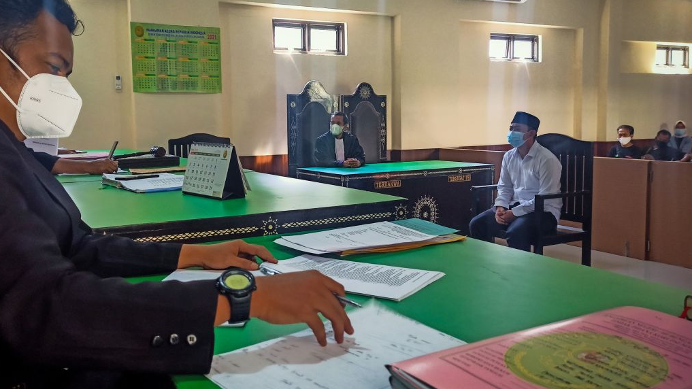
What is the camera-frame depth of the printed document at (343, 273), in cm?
113.4
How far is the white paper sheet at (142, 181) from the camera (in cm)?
243.8
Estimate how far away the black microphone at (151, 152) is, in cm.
365.2
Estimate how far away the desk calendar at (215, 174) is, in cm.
208.0
